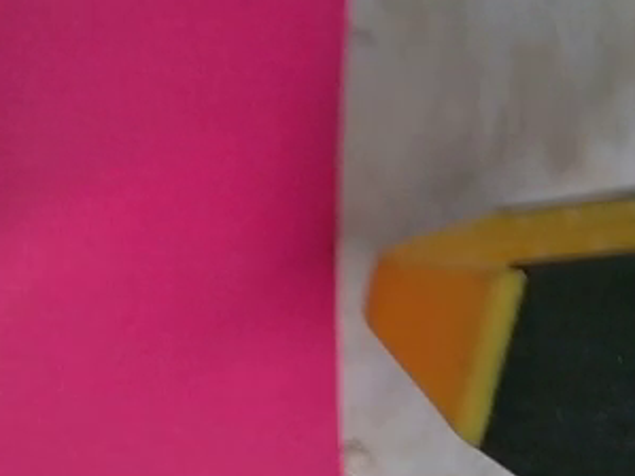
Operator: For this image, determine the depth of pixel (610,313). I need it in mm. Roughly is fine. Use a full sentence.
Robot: Seen from the camera, pixel (610,313) lies at a depth of 144 mm.
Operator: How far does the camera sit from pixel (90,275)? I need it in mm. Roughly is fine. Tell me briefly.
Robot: The scene depth at pixel (90,275) is 157 mm.
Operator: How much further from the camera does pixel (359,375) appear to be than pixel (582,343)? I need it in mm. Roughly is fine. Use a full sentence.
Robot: Taking pixel (582,343) as the reference, pixel (359,375) is farther away by 83 mm.
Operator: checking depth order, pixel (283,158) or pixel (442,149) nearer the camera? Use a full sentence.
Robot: Comparing pixel (283,158) and pixel (442,149), the smaller distance from the camera belongs to pixel (283,158).
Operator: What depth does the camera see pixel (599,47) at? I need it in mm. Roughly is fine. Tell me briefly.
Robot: From the lens, pixel (599,47) is about 301 mm away.
